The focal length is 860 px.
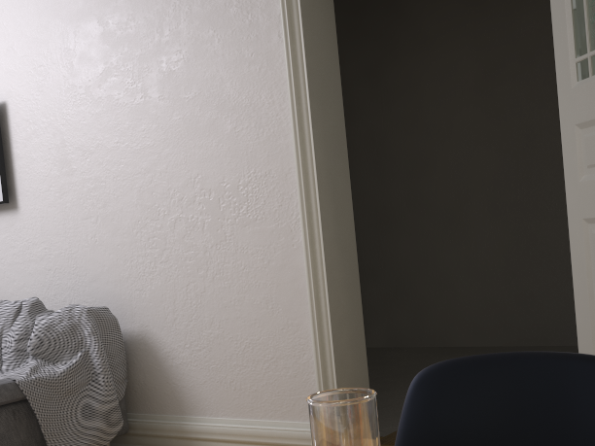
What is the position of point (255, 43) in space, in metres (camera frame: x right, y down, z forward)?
(-0.18, -0.78, 3.84)

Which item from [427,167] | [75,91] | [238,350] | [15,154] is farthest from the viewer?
[427,167]

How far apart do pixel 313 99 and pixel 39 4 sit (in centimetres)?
182

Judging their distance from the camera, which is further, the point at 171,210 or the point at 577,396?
the point at 171,210

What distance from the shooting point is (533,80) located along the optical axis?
21.5 feet

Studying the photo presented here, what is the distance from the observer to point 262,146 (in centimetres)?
384

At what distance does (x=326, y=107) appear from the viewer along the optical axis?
12.4 ft

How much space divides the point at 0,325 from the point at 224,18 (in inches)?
71.2

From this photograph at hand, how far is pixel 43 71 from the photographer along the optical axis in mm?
4654

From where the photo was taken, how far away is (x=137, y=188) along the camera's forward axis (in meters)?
4.30

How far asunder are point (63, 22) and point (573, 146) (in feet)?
9.14

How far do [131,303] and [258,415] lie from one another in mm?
924

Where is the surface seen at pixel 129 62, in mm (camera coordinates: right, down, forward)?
(-818, -779, 4283)

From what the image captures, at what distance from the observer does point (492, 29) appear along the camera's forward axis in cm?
674

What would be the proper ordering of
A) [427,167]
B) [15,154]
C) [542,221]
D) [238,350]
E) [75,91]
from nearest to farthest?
[238,350] < [75,91] < [15,154] < [542,221] < [427,167]

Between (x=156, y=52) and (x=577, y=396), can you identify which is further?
(x=156, y=52)

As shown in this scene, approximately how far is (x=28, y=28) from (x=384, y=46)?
3.39 metres

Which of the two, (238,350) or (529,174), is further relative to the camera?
(529,174)

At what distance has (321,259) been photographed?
3.68 meters

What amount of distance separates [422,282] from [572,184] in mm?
4246

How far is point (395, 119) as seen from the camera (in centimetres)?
725

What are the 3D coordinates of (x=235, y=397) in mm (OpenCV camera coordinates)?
(-289, 818, 3989)

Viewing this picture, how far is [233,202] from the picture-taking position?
395 centimetres
